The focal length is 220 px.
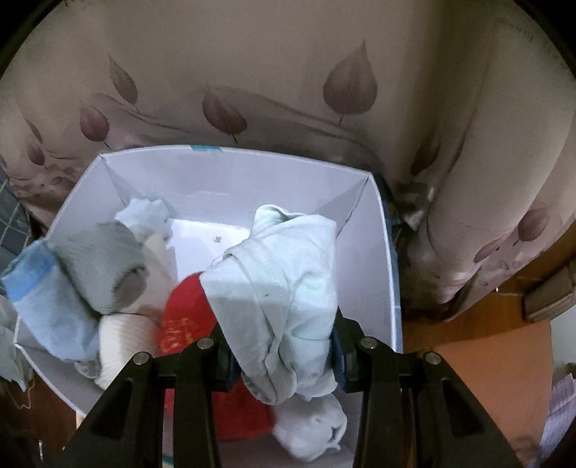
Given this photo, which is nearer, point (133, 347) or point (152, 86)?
point (133, 347)

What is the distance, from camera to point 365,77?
151 millimetres

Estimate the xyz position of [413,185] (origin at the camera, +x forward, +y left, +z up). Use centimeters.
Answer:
(30.5, -20.3, 9.1)

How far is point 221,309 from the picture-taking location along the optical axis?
75mm

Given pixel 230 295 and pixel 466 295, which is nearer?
pixel 230 295

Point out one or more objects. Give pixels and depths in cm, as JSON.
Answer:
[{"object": "leaf-print curtain", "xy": [288, 79], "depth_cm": 17.1}, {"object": "white roll", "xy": [122, 338], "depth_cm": 11.5}, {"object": "white sock", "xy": [310, 428], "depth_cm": 8.4}, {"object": "red cloth", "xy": [187, 317], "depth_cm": 12.6}, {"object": "white box", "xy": [230, 169], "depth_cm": 19.0}]

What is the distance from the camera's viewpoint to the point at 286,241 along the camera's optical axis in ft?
0.302

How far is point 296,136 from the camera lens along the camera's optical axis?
0.834 feet

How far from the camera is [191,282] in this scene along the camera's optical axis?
15.0 centimetres

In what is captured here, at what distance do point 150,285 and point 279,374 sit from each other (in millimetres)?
141

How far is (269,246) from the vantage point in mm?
89

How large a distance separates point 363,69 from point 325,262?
177 millimetres

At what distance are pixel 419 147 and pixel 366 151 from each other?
0.241 ft

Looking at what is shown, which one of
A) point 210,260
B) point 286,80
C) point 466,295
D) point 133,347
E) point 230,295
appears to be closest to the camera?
point 230,295

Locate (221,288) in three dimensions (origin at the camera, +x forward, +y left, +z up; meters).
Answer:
(0.076, 0.023, -0.016)

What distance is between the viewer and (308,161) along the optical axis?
0.176 m

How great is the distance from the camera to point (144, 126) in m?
0.266
